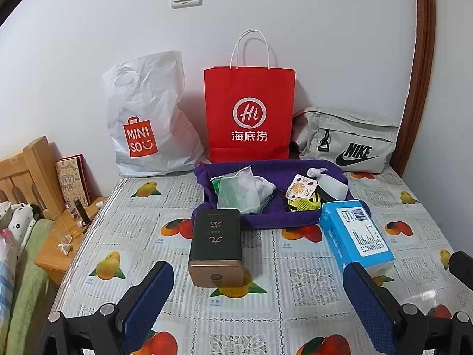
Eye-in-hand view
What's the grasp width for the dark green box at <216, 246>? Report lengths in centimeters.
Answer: 7.7 cm.
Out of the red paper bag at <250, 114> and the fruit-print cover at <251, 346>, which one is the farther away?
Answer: The red paper bag.
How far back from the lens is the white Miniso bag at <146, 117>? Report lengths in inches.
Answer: 16.5 in.
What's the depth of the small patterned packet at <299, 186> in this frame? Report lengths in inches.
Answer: 18.8 in.
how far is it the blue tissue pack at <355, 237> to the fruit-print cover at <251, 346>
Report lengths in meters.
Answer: 0.242 m.
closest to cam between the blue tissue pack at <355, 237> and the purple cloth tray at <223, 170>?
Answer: The blue tissue pack.
